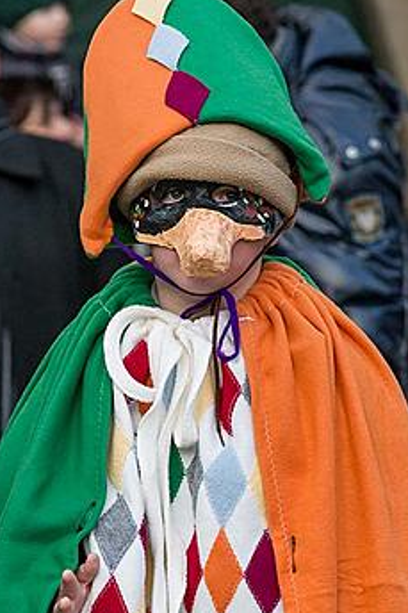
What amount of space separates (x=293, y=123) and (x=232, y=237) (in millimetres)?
221

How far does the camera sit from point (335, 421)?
6856mm

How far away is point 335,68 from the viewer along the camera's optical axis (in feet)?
31.1

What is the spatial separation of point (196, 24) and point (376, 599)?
33.9 inches

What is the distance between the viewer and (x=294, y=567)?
6651mm

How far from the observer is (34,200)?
9.63m

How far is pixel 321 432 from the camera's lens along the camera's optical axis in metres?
6.76

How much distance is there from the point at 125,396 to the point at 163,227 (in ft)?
0.77

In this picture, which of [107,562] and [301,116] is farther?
[301,116]

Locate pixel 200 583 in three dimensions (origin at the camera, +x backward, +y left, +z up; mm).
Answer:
(-6716, 5, -367)

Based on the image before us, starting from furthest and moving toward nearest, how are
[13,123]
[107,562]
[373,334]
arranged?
[13,123] > [373,334] > [107,562]

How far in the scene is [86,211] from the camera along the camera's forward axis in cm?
706

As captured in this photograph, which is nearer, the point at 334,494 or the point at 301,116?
the point at 334,494

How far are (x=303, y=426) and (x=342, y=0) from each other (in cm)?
930

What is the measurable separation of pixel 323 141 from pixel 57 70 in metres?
2.33

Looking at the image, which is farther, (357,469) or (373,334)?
(373,334)

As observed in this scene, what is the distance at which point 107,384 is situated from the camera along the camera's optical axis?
6.89 meters

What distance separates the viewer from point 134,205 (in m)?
7.00

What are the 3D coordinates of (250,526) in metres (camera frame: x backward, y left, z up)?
(-6.75, -0.06, -0.29)

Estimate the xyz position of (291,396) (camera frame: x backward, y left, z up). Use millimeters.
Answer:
(-6823, -117, -121)

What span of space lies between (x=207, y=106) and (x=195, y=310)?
1.01 ft

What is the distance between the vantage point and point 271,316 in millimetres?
6957

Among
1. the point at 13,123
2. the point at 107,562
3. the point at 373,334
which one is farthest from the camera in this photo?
the point at 13,123
